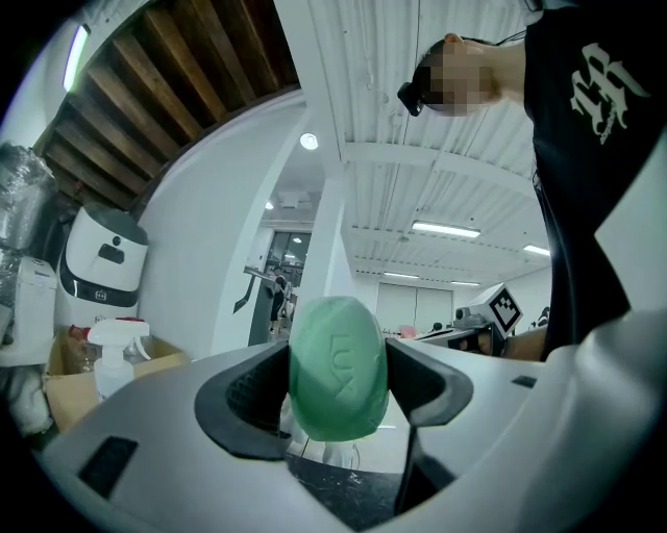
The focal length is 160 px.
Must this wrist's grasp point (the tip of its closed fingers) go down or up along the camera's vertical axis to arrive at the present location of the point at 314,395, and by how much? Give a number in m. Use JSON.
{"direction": "down", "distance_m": 0.023}

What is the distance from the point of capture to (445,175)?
1.59 meters

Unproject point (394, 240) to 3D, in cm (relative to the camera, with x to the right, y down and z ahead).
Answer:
(129.3, -53.2, 328.9)

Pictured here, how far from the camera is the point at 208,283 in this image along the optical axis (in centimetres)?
59.4

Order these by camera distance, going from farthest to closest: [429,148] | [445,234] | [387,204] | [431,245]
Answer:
[431,245]
[445,234]
[387,204]
[429,148]

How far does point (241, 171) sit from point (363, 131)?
131.5 centimetres

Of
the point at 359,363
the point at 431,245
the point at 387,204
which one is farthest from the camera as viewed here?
the point at 431,245

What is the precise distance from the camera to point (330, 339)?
0.294 ft

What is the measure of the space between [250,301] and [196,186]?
962 mm

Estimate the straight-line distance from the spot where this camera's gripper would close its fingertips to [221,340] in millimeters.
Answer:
735

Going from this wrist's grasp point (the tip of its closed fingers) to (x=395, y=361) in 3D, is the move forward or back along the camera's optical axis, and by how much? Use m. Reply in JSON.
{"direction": "back", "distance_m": 0.020}

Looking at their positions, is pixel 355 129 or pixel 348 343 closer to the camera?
pixel 348 343

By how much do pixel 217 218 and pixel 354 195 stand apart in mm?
2087

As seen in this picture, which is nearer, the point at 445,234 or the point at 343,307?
the point at 343,307

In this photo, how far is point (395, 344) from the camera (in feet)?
0.32

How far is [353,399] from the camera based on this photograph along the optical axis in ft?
0.24

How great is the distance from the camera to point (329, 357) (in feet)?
0.28

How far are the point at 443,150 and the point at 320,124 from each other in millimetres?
1240

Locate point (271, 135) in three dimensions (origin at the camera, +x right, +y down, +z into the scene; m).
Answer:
(-0.452, -0.924, 0.888)

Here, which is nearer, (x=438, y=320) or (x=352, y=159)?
(x=352, y=159)

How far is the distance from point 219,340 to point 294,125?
4.574 feet

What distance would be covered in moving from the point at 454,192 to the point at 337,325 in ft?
8.59

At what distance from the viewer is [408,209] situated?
243.7 centimetres

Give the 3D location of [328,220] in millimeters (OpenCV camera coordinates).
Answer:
(-66, -470, 1594)

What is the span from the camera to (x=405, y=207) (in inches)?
94.70

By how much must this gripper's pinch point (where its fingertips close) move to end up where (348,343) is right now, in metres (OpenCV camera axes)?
(0.000, -0.006, -0.020)

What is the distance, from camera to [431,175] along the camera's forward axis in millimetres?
1440
